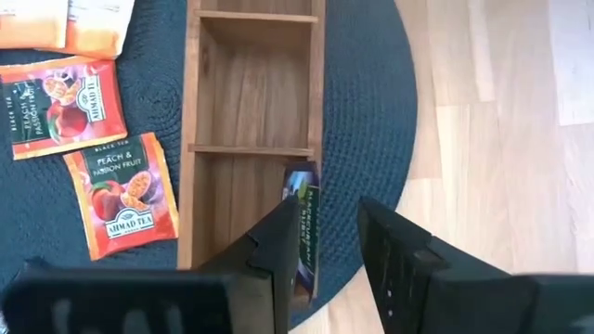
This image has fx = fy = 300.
Q: If you counted objects on each side of the photo's vertical midline, which side's count, right or left, would leave out the orange peach sachet at pixel [32, 18]?
A: Right
Q: To push the orange peach sachet at pixel [32, 18] off the nearer of the photo's left and right edges, which side of it do I poke, left or right?
A: Right
